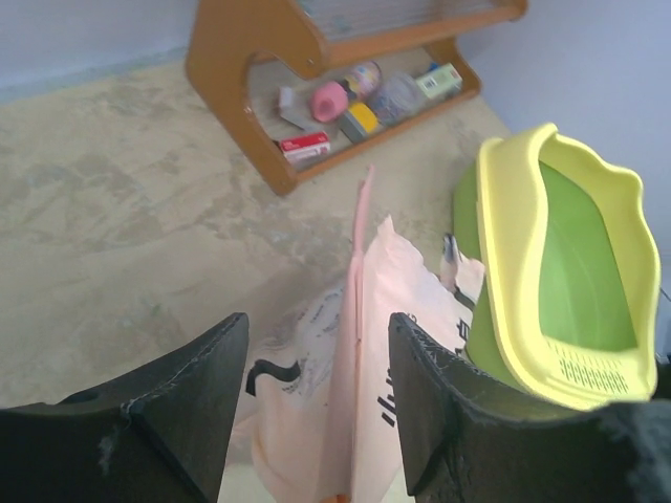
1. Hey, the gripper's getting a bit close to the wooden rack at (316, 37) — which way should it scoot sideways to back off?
right
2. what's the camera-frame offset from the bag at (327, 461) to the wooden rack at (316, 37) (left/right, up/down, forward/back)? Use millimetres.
15 mm left, 258 mm up, 177 mm forward
